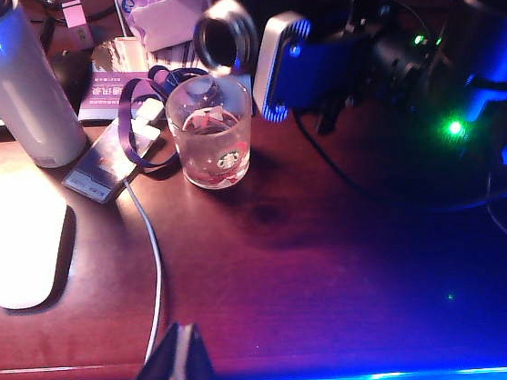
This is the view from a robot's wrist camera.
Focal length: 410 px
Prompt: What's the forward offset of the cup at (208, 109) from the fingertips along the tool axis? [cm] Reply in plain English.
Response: Along where the gripper points, the separation between its tips and the cup at (208, 109) is 29.6 cm.

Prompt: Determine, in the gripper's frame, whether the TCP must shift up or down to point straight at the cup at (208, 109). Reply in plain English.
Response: To aim directly at the cup at (208, 109), the end effector must shift, in its own frame, down.

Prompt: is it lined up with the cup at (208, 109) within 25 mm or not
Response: no

